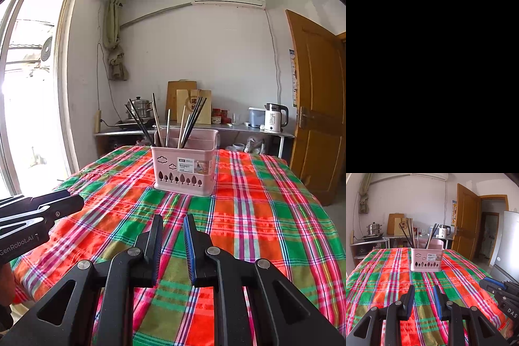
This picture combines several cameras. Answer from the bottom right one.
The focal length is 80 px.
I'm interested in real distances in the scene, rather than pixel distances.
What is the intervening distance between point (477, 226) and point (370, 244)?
2.25 metres

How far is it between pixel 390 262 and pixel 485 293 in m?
0.49

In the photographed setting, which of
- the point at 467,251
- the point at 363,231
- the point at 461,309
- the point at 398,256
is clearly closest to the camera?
the point at 461,309

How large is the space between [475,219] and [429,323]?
2.03m

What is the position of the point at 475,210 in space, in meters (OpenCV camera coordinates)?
(1.011, -1.127, 1.436)

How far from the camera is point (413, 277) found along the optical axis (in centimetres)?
32.0

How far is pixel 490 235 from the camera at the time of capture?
122.64 inches

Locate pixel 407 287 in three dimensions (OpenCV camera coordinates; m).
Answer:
(-0.086, 0.098, 0.266)

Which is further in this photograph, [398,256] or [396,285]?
[398,256]

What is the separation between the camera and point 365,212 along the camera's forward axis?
3.374 ft

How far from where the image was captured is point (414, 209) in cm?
144.0

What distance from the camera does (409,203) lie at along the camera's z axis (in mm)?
1349

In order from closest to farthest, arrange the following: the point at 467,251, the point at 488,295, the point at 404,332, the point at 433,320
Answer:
the point at 404,332
the point at 433,320
the point at 488,295
the point at 467,251

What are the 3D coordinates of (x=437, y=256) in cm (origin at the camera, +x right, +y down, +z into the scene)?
(2.3, -1.6, 36.3)

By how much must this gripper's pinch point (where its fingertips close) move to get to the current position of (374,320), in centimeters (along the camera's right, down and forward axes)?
(-3.6, 0.6, -8.5)

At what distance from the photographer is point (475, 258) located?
9.951ft

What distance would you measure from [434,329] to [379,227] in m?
1.55

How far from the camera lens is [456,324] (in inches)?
1.86

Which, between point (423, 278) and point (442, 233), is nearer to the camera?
point (423, 278)

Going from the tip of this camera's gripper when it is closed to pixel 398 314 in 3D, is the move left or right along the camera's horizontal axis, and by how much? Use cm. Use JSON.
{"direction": "left", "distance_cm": 1.8}

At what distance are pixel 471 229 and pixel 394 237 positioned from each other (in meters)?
1.52

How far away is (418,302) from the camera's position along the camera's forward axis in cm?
21.4

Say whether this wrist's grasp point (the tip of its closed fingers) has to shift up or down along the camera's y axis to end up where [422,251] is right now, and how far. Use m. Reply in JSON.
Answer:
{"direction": "up", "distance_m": 0.077}

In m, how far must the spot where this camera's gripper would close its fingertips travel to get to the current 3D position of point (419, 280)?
0.19

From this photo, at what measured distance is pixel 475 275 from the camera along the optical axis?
0.40 metres

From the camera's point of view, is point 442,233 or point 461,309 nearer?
point 461,309

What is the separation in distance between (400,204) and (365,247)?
3.576ft
